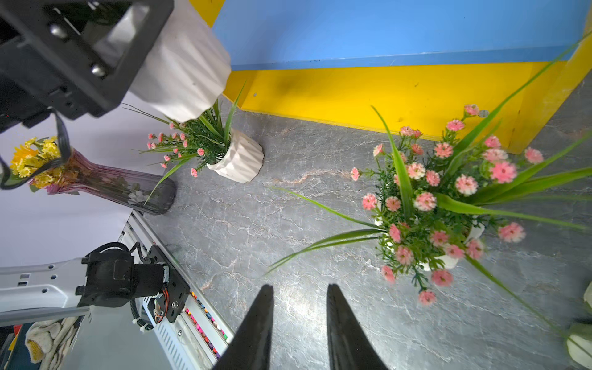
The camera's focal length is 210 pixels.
Looking at the image, does the pink plant @ x=441, y=204 sit to the right of the end effector? yes
In the image seen by the wrist camera, must the arm shift upward or downward to aim at the pink plant @ x=441, y=204? up
Advance the TCP 1.4 inches along its approach direction: would it remain short of the pink plant @ x=441, y=204? yes
